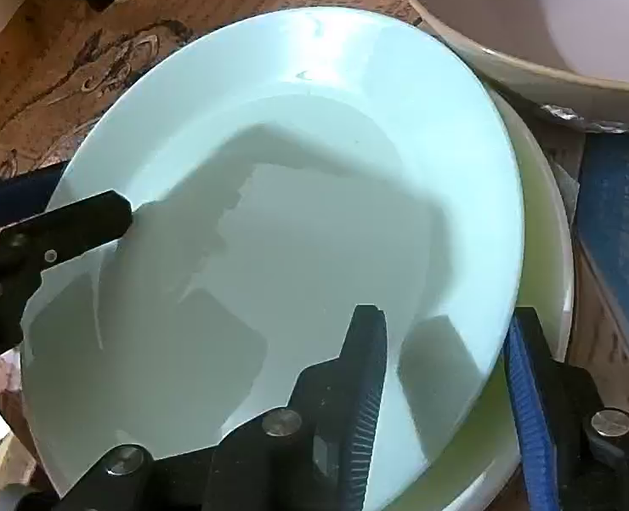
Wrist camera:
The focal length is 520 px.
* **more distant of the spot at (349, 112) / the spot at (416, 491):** the spot at (349, 112)
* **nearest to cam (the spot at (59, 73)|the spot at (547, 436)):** the spot at (547, 436)
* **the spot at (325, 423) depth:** 0.088 m
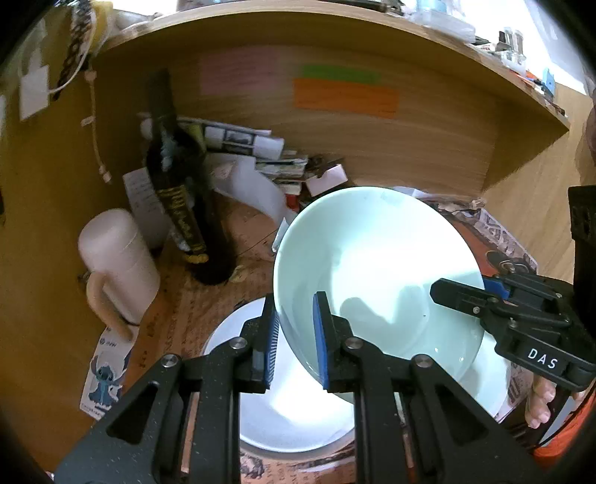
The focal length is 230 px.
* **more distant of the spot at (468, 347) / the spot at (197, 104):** the spot at (197, 104)
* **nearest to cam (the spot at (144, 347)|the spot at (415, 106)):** the spot at (144, 347)
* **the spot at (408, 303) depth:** 0.154 m
